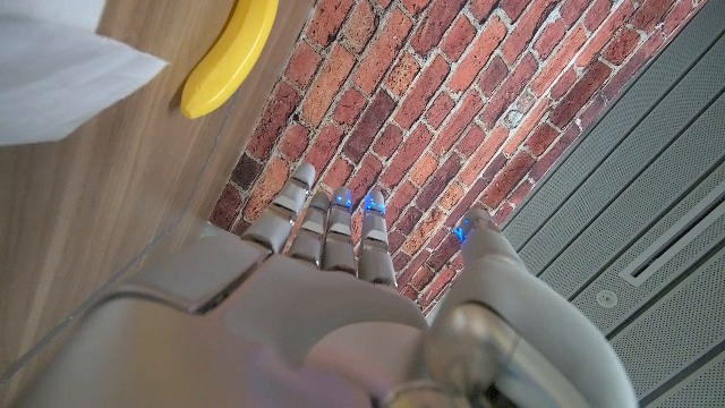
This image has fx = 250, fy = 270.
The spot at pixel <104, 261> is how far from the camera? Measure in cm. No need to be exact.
Roughly 26 cm from the viewpoint.
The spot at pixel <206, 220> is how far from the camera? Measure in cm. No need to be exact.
Roughly 68 cm from the viewpoint.
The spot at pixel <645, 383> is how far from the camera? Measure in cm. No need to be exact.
Roughly 101 cm from the viewpoint.
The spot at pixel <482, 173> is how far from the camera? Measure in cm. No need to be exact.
Roughly 80 cm from the viewpoint.
